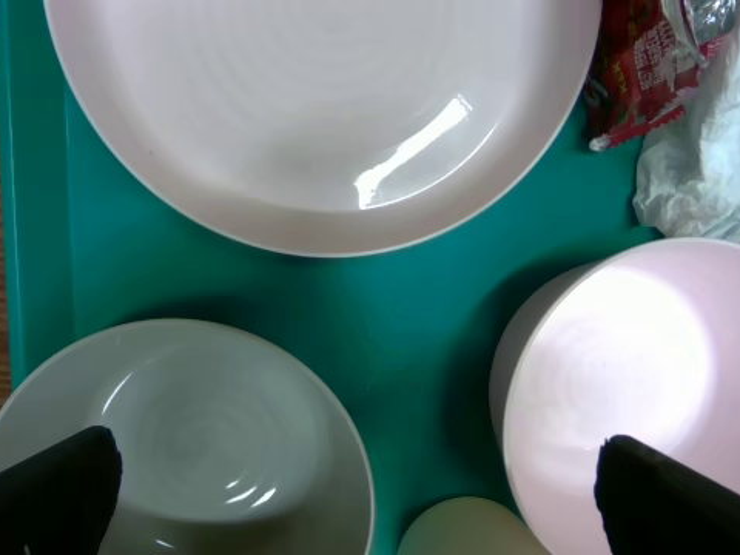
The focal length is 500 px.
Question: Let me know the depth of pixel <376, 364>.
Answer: 20 centimetres.

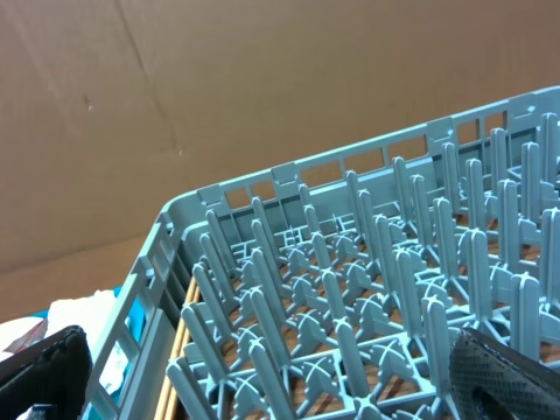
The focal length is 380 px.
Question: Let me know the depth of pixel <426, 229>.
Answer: 38 centimetres.

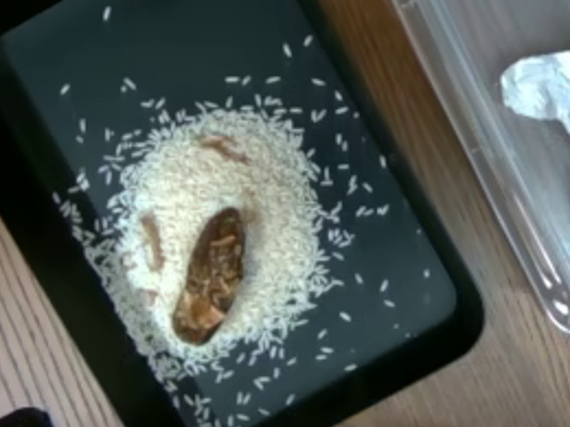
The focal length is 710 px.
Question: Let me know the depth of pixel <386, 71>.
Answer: 37 centimetres.

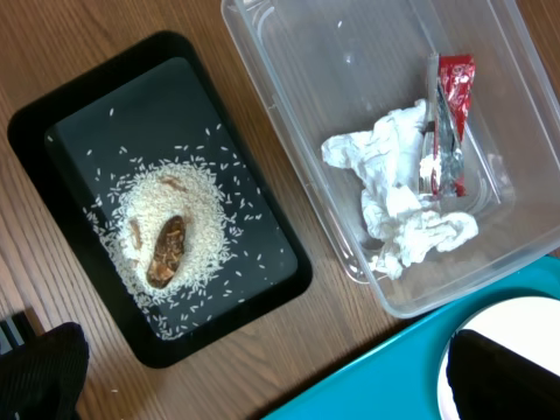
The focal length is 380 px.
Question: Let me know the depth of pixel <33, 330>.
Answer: 38 centimetres.

